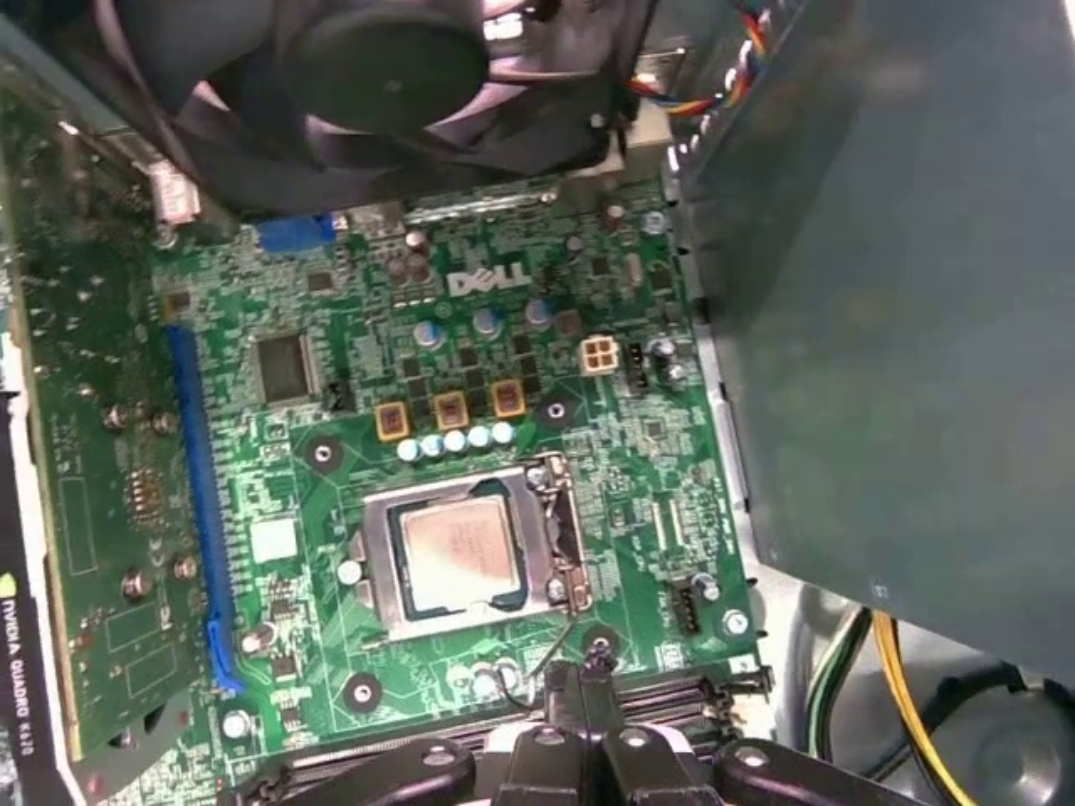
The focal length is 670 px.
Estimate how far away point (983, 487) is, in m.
0.11
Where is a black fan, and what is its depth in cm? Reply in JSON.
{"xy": [388, 76], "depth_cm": 11.8}
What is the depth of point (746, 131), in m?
0.17
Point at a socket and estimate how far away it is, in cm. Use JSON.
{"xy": [466, 560], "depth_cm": 20.4}
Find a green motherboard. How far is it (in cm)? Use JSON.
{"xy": [355, 487], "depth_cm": 21.0}
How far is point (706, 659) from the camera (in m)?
0.21
